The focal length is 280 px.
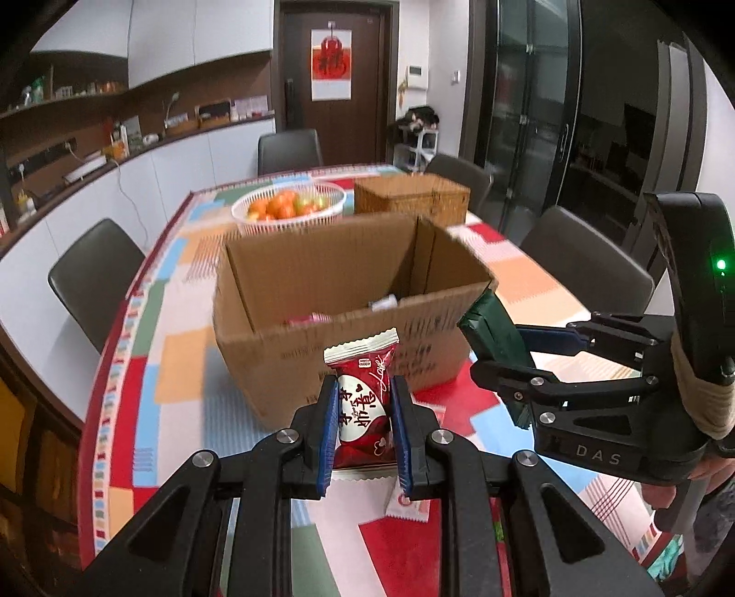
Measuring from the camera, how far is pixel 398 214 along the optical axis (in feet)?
1.037

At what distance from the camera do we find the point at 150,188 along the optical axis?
1.304m

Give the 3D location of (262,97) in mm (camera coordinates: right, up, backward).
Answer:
(-724, 1541, -1490)

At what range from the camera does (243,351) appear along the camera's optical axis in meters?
0.176

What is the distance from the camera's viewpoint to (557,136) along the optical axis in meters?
1.003

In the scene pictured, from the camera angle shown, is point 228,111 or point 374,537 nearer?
point 374,537

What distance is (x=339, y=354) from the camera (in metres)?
0.124

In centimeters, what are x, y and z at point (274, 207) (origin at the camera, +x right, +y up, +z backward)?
(-19.7, 22.9, -56.7)

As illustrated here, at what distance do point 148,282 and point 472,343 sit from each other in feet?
1.948

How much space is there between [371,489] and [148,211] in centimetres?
187.6

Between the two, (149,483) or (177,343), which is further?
(177,343)

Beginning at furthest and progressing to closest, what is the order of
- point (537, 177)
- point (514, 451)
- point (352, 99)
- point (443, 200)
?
1. point (352, 99)
2. point (537, 177)
3. point (443, 200)
4. point (514, 451)

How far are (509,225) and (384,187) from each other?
143.9 cm

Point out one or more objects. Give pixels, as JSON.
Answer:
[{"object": "pink wrapper", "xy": [405, 503]}]

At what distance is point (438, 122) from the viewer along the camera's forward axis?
181.5cm

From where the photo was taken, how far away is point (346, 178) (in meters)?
0.948

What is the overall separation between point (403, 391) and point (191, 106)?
2328 millimetres

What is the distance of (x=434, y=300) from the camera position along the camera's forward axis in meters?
0.204
